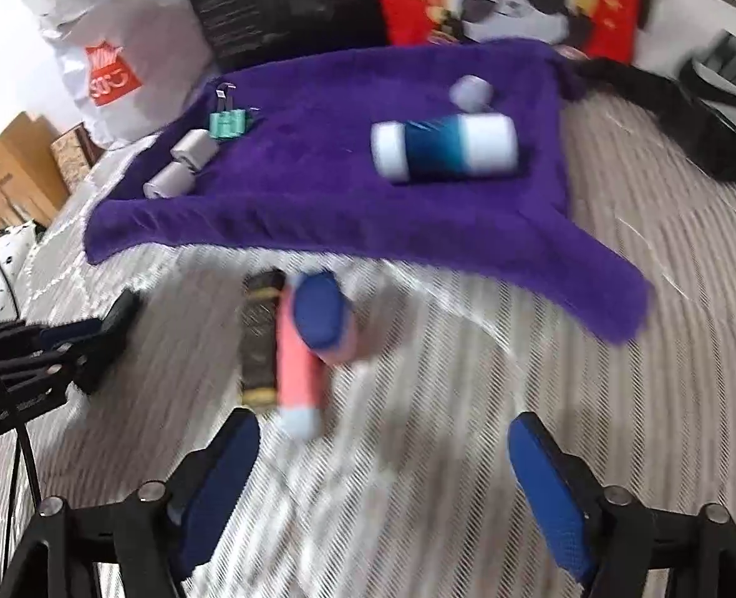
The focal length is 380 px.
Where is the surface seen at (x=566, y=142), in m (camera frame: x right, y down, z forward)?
(0.136, -0.110, 0.225)

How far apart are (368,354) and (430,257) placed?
0.177ft

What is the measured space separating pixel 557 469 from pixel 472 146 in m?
0.166

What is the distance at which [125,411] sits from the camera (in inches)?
7.36

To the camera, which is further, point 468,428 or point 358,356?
point 358,356

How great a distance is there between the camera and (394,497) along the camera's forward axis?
134 millimetres

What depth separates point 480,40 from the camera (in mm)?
273

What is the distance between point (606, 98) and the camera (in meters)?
0.251

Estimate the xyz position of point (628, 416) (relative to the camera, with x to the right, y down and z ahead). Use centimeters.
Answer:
(10.6, 4.8, 12.5)

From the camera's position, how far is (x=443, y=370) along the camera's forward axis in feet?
0.523

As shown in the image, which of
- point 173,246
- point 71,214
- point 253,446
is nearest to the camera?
point 253,446

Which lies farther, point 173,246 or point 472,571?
point 173,246

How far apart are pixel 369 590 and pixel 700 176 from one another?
31.5 centimetres

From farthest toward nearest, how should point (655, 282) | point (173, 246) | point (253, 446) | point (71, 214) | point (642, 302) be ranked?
1. point (71, 214)
2. point (173, 246)
3. point (655, 282)
4. point (642, 302)
5. point (253, 446)

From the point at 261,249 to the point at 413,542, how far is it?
7.06 inches

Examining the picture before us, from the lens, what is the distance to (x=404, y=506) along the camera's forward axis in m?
0.131

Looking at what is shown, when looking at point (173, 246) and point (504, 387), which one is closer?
point (504, 387)

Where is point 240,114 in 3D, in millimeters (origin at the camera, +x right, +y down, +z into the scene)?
(-116, -167, 306)

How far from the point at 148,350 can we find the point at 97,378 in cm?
4.5

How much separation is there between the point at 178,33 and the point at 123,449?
1.387 ft

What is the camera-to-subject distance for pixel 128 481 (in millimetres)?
160

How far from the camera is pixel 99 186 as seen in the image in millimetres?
384

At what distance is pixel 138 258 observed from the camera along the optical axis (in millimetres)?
264
